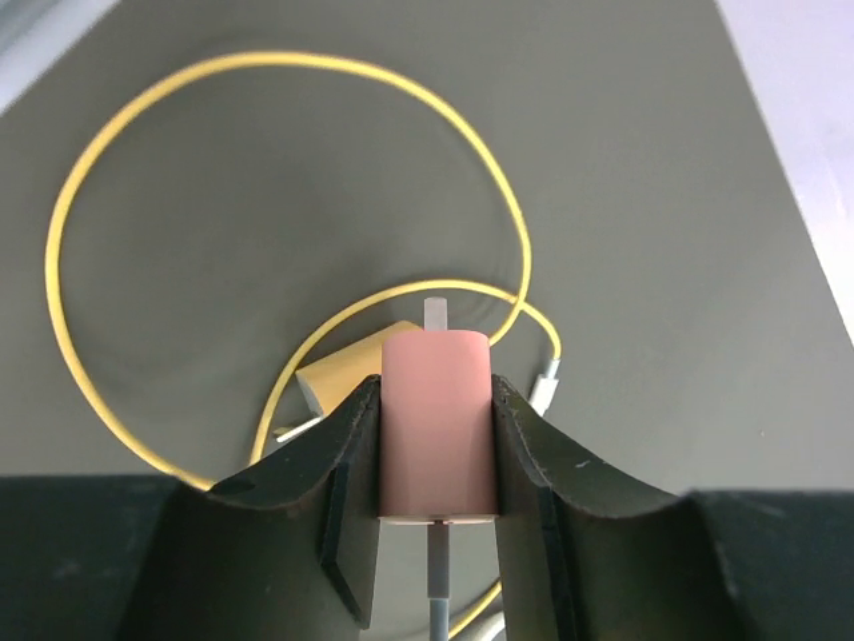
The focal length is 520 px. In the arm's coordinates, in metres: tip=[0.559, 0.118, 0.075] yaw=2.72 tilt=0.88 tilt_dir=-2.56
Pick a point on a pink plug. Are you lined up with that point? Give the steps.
Pink plug: pixel (438, 429)
Going straight down, the gripper lands at: (367, 356)
Gap right in the picture ≈ -0.017 m, ignoring height (the point only appears right of the landing spot because of the viewpoint)
Gap up in the picture ≈ 0.000 m
Picture right, in the arm's axes = (cos(yaw), sin(yaw)) = (cos(2.72), sin(2.72)) = (-0.912, 0.409)
Picture up, in the arm's axes = (-sin(yaw), cos(yaw)) = (-0.409, -0.912)
Move = gap right × picture right + gap up × picture up = -0.017 × (-0.912, 0.409) + 0.000 × (-0.409, -0.912) = (0.016, -0.007) m
Target = tip + move = (0.559, 0.118) + (0.016, -0.007) = (0.575, 0.111) m
Distance to move = √(0.016² + (-0.007)²) = 0.017 m
Lined up (within 0.02 m)? 0.017 < 0.02, so yes
